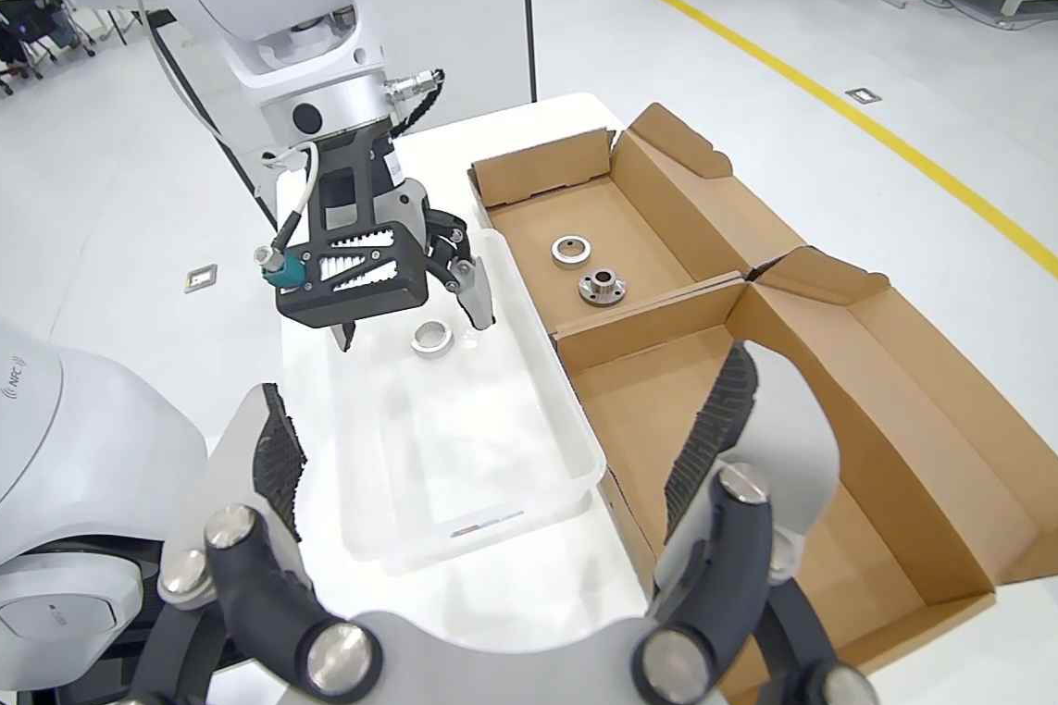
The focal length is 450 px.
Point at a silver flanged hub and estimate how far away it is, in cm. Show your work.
Position in the image: (601, 285)
Edge pixels: (578, 287), (625, 287)
Size in pixels = 625 - 578 = 47 px
Actual size ~ 5.5 cm
Depth = focal length * actual size / size in pixels = 450 * 5.5 / 47 = 52.7 cm
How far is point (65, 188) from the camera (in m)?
2.100
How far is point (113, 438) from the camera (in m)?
0.391
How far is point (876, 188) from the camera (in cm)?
158.6
